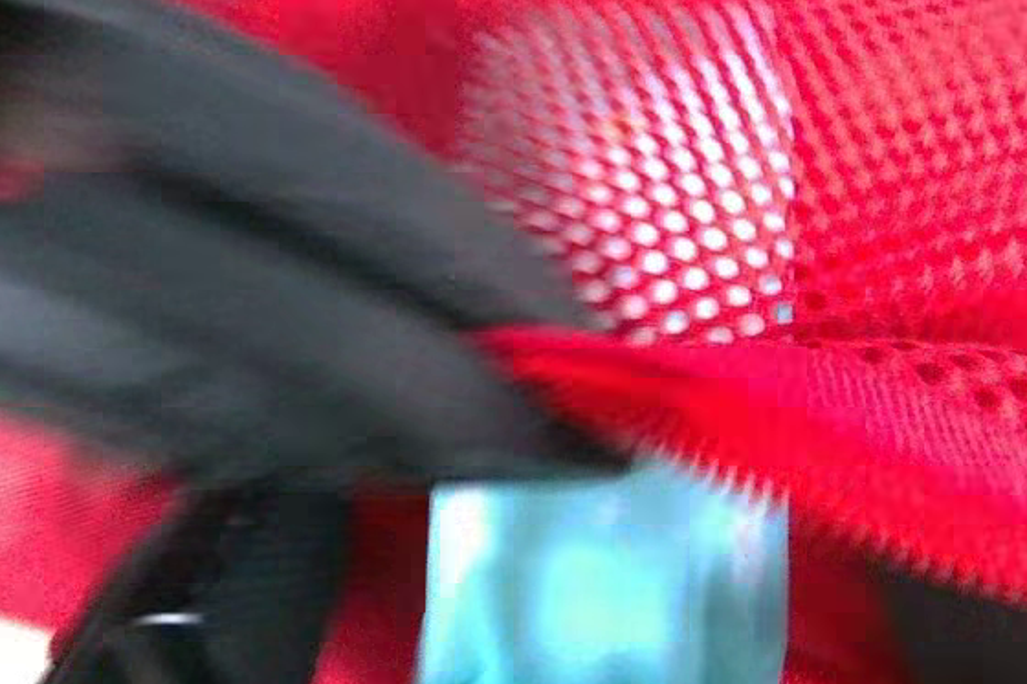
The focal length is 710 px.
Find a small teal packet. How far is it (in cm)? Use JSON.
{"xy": [596, 617], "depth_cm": 8.2}
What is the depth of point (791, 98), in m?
0.095
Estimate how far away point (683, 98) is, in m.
0.095
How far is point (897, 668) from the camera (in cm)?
7.9
